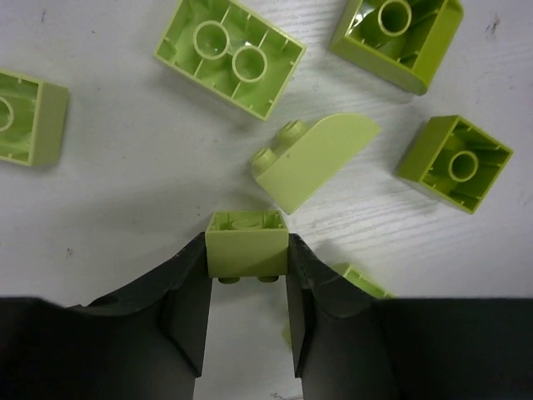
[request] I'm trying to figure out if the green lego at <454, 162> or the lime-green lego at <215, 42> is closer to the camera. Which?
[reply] Pretty sure it's the lime-green lego.
